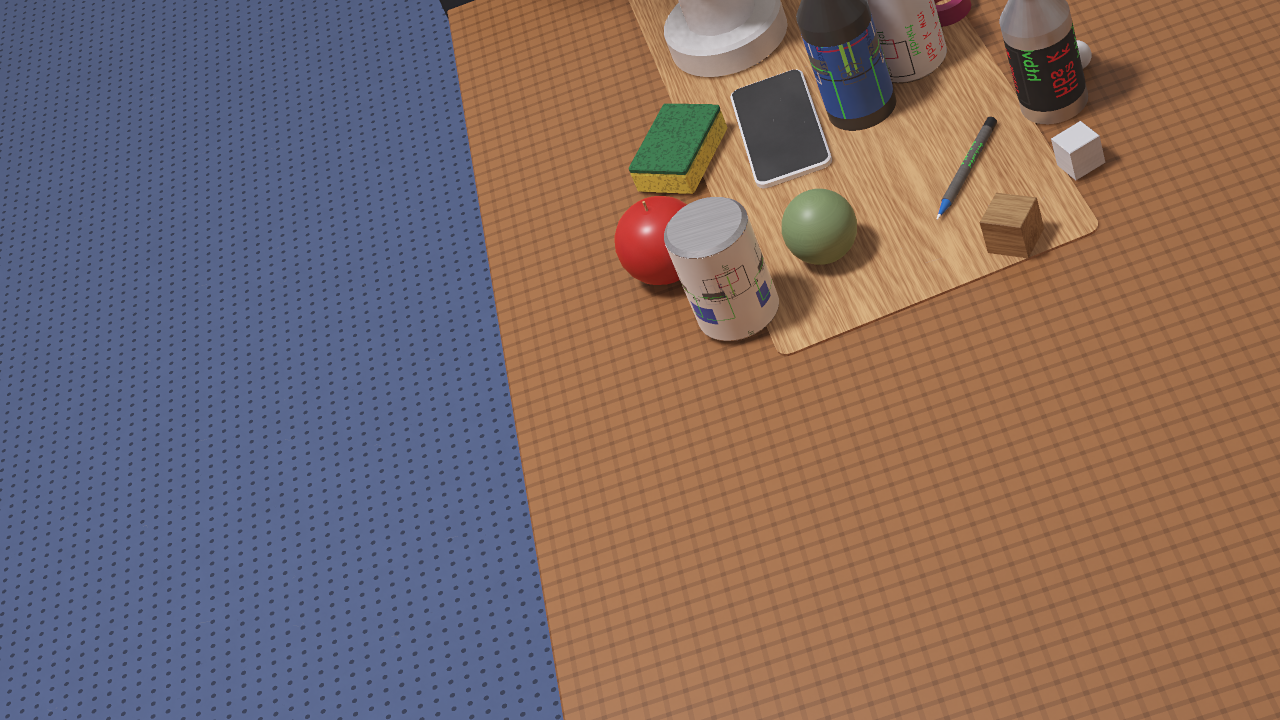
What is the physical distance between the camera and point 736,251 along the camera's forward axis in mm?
1794

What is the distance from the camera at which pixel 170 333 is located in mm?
3573

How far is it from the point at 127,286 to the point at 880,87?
205.1 cm

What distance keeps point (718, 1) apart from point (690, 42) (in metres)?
0.06

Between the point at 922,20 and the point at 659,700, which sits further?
the point at 922,20

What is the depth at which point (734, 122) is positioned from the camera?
2.07m

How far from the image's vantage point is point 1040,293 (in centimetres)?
179.0

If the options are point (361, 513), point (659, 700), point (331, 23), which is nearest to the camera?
point (659, 700)

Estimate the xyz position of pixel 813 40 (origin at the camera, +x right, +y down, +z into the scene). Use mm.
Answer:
(157, -290, 1941)

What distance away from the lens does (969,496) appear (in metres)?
1.66

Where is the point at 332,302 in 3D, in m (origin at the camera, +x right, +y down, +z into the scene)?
(-0.502, -0.094, 3.495)

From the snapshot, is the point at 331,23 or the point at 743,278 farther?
the point at 331,23

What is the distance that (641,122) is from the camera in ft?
6.96

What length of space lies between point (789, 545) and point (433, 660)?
1296mm

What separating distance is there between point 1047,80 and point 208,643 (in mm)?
1645

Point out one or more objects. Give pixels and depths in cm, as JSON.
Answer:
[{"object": "phone", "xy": [780, 129], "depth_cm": 202.9}, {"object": "ball", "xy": [819, 226], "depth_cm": 184.6}]

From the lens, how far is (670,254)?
1.81 meters

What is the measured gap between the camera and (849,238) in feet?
6.10
